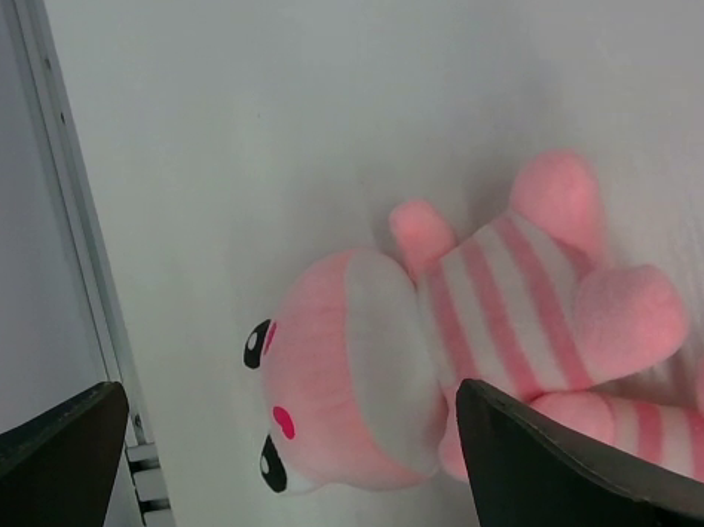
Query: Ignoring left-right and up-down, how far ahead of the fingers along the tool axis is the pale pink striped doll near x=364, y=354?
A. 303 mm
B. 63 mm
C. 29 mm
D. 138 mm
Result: B
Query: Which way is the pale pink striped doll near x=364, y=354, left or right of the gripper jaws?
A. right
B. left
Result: A
